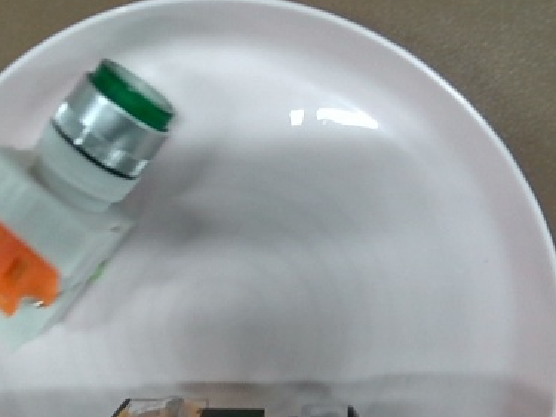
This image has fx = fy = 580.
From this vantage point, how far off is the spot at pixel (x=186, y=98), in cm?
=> Depth: 16.0 centimetres.
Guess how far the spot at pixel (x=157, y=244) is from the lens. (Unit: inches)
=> The depth is 6.7 inches.
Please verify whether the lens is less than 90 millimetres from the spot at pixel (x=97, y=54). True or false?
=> false
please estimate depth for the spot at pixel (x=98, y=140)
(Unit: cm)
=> It's 14.2 centimetres away.
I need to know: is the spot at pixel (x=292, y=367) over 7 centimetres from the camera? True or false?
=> true
